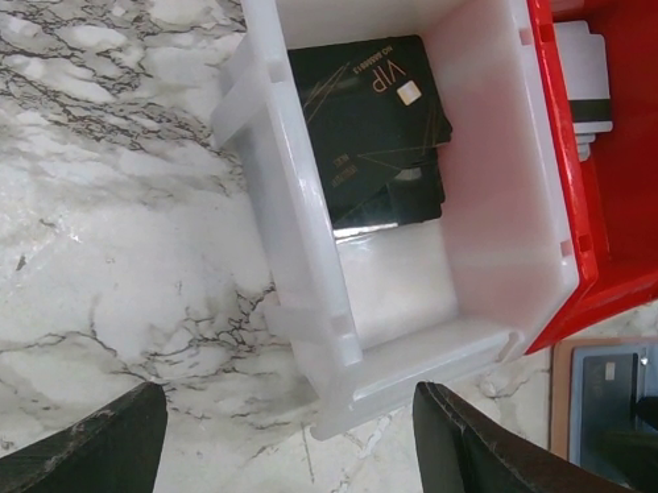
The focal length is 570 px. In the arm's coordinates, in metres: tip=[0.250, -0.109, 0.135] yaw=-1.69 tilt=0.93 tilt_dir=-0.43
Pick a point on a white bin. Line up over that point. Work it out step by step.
White bin: at (307, 302)
Spot straight below the gripper: (196, 363)
Error right in the image ≈ 0.030 m
Error up in the image ≈ 0.026 m
Image right, in the arm's axes = (cos(yaw), sin(yaw)) = (cos(-1.69), sin(-1.69)) = (-0.119, -0.993)
Image up, in the arm's axes = (-sin(yaw), cos(yaw)) = (0.993, -0.119)
Move = error right × image right + error up × image up = 0.030 × (-0.119, -0.993) + 0.026 × (0.993, -0.119) = (0.022, -0.033) m
Goal = tip + move = (0.250, -0.109) + (0.022, -0.033) = (0.272, -0.142) m
Distance to move = √(0.022² + (-0.033)²) = 0.040 m
Already lined up (within 0.02 m)? 0.040 ≥ 0.02, so no
